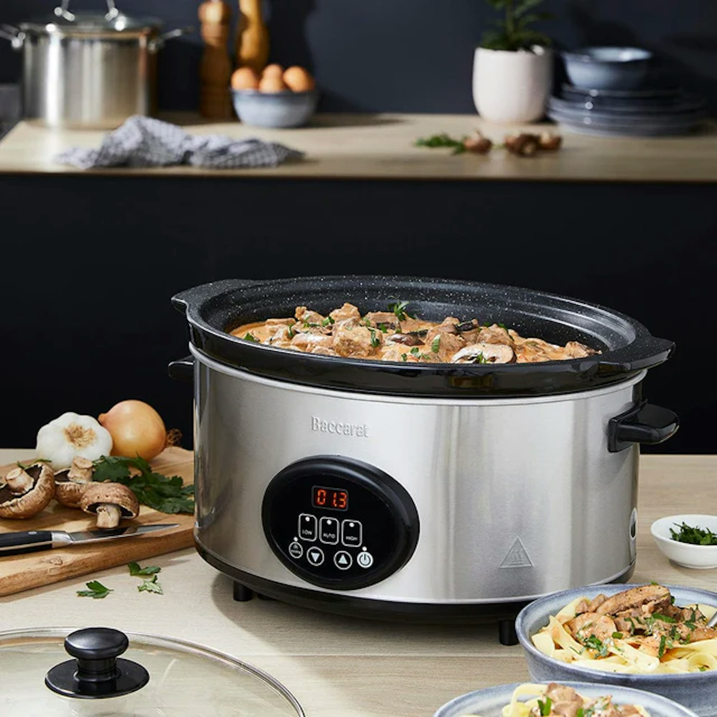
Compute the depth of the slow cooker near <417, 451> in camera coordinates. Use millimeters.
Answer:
Estimated at 1890 mm.
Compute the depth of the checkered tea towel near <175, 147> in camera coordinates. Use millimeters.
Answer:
Estimated at 3128 mm.
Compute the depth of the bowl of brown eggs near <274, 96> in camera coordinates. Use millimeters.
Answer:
Estimated at 3402 mm.
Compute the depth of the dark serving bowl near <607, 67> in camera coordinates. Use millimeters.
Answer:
Estimated at 3414 mm.
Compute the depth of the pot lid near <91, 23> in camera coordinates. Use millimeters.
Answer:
Estimated at 3399 mm.
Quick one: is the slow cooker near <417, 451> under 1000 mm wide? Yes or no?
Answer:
yes
